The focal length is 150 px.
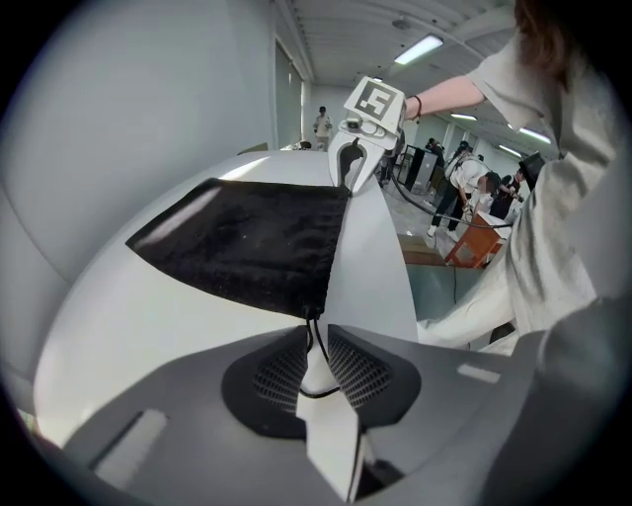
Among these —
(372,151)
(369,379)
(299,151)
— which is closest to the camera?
(369,379)

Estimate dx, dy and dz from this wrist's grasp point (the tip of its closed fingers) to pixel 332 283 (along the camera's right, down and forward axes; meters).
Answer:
(0.008, -0.018, 0.040)

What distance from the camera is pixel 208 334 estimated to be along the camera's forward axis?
0.342 feet

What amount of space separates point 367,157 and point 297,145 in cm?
427.0

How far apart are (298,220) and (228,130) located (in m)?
1.041

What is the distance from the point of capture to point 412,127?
3148mm

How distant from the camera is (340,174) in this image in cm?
25.2

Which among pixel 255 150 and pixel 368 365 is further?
pixel 255 150

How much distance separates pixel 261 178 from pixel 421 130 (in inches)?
212.44

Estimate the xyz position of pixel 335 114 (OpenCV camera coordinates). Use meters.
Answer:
(0.578, -4.131, 3.560)

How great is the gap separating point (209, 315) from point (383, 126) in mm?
329

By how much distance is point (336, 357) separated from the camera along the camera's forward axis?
0.302 feet

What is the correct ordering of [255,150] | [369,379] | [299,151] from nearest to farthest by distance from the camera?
[369,379]
[299,151]
[255,150]

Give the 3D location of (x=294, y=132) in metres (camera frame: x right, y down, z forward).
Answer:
(-0.557, -3.018, 3.230)

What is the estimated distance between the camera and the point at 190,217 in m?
0.213

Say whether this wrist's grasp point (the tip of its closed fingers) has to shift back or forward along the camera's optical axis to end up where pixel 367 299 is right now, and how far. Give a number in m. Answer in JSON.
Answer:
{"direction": "forward", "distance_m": 0.027}

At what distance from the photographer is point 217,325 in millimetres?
111

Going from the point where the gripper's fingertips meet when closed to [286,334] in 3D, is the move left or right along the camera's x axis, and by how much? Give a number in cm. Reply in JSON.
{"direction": "left", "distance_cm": 2.8}

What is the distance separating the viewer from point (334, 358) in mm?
95

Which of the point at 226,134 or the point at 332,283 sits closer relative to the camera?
the point at 332,283

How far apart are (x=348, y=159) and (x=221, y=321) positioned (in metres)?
0.316

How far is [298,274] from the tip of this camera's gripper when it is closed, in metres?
0.052

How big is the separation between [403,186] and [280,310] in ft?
14.297

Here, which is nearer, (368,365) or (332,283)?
(368,365)

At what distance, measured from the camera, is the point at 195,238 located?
17.7cm

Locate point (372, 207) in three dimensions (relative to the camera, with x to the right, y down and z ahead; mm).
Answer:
(105, -79, 260)

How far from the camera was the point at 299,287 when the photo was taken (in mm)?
136
